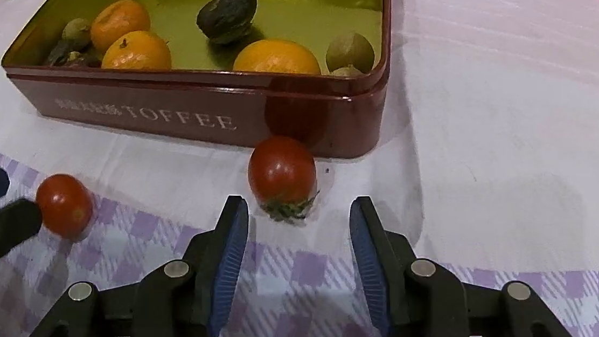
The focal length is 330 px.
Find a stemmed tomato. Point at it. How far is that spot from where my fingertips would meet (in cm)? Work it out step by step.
Where the fingertips would meet: at (301, 212), depth ≈ 12.9 cm
Stemmed tomato: at (281, 172), depth ≈ 12.2 cm
Ahead = object depth - fingertip depth = 12.2 - 12.9 = -0.7 cm
Right of the fingertips ≈ -0.7 cm
Down from the fingertips ≈ -1.7 cm
Distance = √(ahead² + right² + down²) = √((-0.7)² + (-0.7)² + (-1.7)²) = 2.0 cm
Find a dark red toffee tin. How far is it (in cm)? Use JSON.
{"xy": [193, 118], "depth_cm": 14.2}
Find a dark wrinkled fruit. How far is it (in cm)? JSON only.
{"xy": [229, 12], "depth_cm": 17.5}
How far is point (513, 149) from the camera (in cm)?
13.8
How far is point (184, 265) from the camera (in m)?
0.078
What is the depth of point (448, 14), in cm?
19.3
